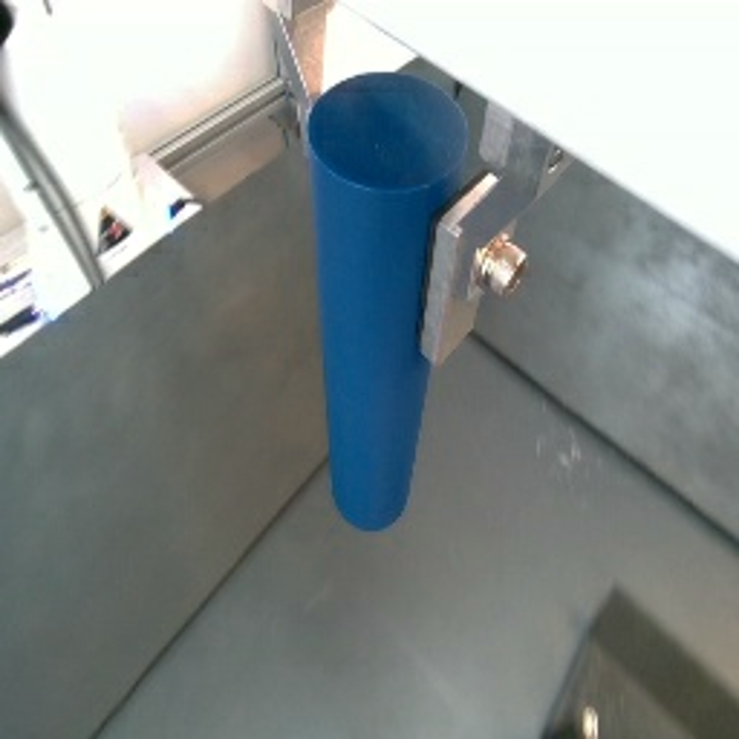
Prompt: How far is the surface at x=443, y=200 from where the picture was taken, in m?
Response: 0.114 m.

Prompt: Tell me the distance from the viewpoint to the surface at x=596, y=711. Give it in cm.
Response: 33.9 cm.

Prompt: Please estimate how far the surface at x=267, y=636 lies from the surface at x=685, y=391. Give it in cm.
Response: 41.3 cm.

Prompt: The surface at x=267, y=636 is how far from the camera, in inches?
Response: 14.8 in.

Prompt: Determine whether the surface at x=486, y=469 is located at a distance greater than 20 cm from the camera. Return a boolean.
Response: True

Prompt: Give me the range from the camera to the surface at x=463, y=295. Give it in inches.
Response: 5.0 in.

